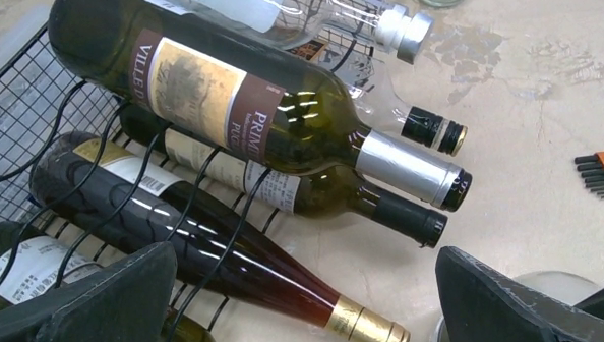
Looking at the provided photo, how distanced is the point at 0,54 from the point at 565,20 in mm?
630

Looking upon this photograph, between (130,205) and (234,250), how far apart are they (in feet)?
0.280

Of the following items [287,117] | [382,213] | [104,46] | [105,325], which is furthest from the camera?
[382,213]

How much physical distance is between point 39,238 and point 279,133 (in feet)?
0.716

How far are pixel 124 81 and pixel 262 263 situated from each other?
161 mm

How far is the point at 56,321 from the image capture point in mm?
85

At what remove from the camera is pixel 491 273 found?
10.9 cm

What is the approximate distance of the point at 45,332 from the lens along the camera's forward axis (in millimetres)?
81

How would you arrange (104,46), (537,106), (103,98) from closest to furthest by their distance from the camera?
1. (104,46)
2. (103,98)
3. (537,106)

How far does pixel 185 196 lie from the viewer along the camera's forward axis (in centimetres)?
35.2

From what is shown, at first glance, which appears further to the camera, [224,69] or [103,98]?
[103,98]

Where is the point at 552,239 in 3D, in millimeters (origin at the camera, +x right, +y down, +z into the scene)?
(238, 65, 400)

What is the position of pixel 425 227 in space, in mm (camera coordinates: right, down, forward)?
(98, 45, 340)

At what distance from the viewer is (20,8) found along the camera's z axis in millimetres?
523

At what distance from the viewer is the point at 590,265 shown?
390mm

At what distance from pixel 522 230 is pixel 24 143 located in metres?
0.438

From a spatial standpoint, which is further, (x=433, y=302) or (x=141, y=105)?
(x=433, y=302)

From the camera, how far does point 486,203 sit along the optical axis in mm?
416

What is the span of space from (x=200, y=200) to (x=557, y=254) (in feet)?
1.075

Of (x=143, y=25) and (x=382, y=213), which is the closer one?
(x=143, y=25)

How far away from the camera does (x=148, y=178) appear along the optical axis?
0.350m

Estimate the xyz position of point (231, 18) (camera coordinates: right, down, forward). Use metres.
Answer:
(-0.049, -0.105, 0.310)

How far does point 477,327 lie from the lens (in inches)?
4.12
